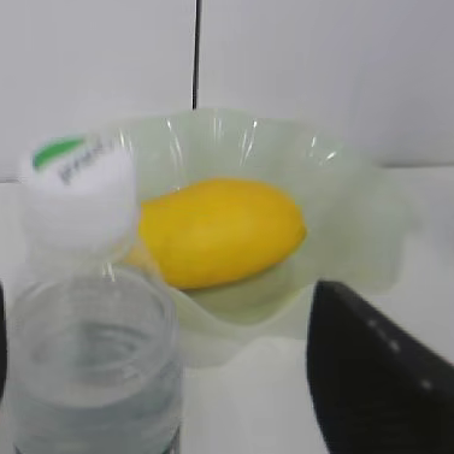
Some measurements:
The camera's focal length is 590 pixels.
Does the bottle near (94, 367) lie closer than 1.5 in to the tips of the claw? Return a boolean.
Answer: false
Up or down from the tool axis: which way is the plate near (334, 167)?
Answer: down
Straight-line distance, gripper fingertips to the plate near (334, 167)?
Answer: 11.9 in
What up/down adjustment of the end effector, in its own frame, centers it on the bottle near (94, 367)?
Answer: 1.7 in down
